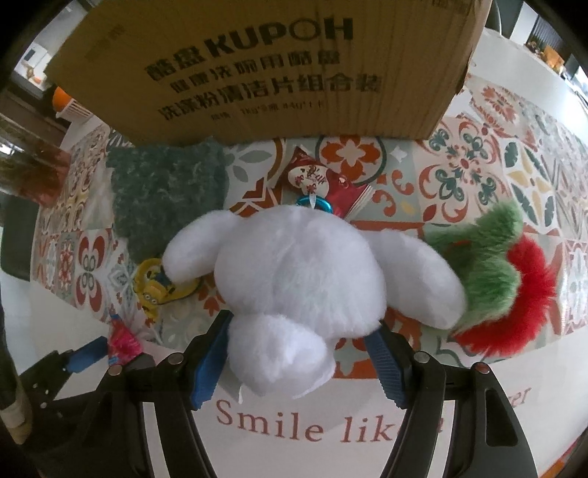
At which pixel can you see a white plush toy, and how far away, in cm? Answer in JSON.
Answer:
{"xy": [294, 275], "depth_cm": 7.9}

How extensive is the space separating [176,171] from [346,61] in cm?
12.5

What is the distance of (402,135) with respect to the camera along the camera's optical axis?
0.425ft

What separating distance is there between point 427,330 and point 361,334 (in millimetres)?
69

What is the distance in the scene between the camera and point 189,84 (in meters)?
0.087

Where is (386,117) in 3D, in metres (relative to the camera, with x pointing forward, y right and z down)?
(0.113, 0.055, -0.084)

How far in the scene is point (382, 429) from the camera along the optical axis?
0.113 metres

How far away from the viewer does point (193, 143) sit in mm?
145

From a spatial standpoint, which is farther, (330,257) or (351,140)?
(351,140)

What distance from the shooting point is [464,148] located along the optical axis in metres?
0.129

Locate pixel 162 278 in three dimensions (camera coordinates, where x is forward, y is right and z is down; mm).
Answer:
(126, -86, 16)

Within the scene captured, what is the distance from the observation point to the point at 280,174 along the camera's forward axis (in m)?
0.149

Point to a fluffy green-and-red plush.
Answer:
(496, 279)

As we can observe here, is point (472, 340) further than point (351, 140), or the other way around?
point (351, 140)

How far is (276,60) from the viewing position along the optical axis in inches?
3.07

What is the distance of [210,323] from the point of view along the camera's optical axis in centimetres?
14.2

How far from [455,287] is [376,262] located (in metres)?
0.035

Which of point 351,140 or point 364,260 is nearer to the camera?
point 364,260

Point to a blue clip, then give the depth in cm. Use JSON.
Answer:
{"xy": [320, 202], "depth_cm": 11.0}

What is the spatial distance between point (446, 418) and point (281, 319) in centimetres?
15.3

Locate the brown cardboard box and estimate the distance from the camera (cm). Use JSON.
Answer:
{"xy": [257, 66], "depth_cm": 8.1}
